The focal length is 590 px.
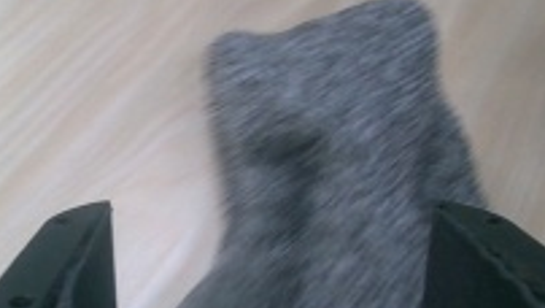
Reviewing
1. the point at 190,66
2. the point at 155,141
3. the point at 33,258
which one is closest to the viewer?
the point at 33,258

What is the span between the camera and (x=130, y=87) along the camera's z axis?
0.216 meters

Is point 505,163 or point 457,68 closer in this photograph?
point 505,163

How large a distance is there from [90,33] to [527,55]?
178mm

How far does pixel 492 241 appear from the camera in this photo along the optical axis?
0.263ft

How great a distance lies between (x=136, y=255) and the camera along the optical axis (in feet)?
0.583

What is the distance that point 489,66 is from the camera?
248mm

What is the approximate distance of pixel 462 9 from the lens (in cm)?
26.7

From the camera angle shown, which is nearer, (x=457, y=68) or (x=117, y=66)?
(x=117, y=66)

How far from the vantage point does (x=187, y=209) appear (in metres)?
0.190

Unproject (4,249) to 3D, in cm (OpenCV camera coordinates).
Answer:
(-8.3, 2.9, 17.2)

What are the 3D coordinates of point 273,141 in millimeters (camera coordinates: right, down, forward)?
(0, -4, 187)

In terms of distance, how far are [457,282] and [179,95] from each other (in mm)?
152

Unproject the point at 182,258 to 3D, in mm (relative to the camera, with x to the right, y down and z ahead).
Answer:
(-28, 32, 179)

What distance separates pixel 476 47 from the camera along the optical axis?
9.99 inches

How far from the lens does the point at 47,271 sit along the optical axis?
0.078m

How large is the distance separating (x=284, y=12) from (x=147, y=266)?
12.7 cm

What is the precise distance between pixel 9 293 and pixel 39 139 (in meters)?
0.136

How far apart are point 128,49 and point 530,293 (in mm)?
190

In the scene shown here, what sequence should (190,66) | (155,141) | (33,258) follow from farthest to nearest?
(190,66)
(155,141)
(33,258)

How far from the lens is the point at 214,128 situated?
0.689 ft

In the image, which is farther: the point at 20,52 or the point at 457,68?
the point at 457,68

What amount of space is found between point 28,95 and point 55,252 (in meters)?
0.140
